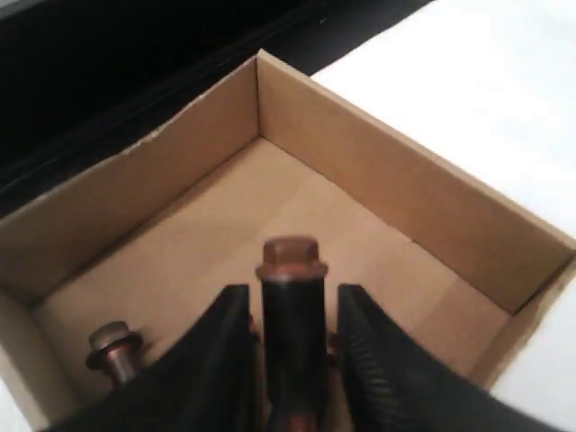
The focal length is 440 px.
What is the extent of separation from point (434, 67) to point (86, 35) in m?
0.196

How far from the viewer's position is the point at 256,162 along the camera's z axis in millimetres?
222

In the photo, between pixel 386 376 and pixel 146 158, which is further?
pixel 146 158

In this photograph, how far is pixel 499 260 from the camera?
0.542ft

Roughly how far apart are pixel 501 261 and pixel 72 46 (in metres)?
0.232

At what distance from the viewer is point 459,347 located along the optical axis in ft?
0.565

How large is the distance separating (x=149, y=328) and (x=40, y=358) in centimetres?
3.8

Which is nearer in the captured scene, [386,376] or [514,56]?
[386,376]

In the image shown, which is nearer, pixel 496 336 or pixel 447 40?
pixel 496 336

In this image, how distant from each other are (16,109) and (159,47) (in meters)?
0.088

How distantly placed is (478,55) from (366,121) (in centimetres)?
13.9

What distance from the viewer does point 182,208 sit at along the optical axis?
0.679 feet

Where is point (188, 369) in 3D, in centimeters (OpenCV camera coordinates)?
(-1.7, 3.0, 7.7)

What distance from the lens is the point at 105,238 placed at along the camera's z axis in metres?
0.189

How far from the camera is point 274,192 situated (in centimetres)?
21.2

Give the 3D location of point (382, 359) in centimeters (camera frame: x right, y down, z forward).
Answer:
(1.7, 2.9, 8.0)

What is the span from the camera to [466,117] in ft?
0.791

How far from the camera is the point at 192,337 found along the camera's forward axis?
3.45 inches

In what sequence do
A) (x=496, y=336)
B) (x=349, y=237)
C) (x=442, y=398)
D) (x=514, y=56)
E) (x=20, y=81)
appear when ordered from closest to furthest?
(x=442, y=398)
(x=496, y=336)
(x=349, y=237)
(x=20, y=81)
(x=514, y=56)

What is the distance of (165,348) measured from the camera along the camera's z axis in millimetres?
172

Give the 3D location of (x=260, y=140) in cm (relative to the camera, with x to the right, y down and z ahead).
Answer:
(-1.5, -2.9, 22.9)

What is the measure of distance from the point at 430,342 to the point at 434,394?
113 mm

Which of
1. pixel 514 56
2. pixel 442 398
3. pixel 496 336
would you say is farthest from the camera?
pixel 514 56
